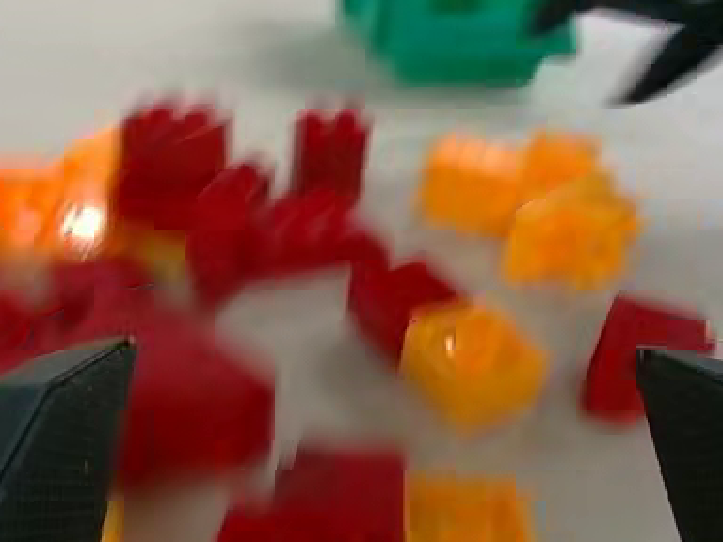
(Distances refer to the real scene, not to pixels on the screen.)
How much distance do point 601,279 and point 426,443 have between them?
122 millimetres

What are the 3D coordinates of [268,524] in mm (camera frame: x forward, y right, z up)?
(160, -21, -56)

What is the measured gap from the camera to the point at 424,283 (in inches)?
10.00

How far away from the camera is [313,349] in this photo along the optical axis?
250 mm

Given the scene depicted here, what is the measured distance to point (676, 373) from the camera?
0.09 metres

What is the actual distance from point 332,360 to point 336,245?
0.05 m

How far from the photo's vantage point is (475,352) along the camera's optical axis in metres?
0.22

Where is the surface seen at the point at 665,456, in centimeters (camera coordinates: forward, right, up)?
(9.5, 3.9, -2.4)

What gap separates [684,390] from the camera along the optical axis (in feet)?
0.30

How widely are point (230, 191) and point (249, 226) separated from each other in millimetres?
21

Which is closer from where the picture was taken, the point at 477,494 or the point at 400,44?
the point at 477,494

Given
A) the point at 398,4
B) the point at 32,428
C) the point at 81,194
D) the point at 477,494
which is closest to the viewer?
the point at 32,428

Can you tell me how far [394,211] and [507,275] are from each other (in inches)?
2.52

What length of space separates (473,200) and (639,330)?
10.8 cm

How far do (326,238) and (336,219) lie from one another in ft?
0.03

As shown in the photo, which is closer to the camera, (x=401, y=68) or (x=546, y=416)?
(x=546, y=416)

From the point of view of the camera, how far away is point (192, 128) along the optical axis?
282 millimetres

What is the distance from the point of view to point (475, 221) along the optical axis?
32.7cm

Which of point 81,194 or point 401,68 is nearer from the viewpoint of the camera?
point 81,194

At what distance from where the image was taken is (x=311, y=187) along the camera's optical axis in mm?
322

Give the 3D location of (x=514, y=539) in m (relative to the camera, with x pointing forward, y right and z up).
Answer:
(0.174, 0.036, -0.064)

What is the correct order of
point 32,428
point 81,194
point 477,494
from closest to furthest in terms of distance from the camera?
point 32,428
point 477,494
point 81,194

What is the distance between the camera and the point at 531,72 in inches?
19.33
